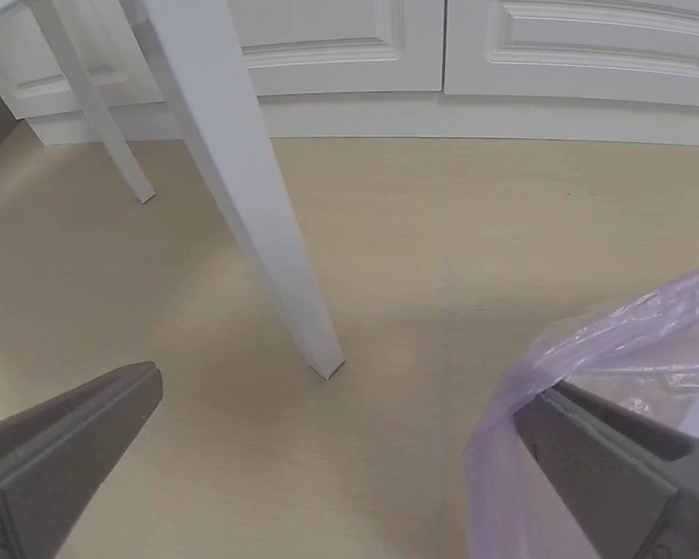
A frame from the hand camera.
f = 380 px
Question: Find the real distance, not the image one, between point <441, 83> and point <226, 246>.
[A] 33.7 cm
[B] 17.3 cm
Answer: [A]

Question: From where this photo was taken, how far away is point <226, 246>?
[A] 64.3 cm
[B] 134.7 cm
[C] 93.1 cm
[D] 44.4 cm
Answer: [D]

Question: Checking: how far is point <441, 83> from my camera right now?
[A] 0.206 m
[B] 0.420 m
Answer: [B]

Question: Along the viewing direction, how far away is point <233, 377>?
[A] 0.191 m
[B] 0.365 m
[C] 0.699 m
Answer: [B]

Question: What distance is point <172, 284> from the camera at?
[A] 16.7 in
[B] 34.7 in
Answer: [A]

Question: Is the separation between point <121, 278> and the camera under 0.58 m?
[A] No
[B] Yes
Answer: [B]

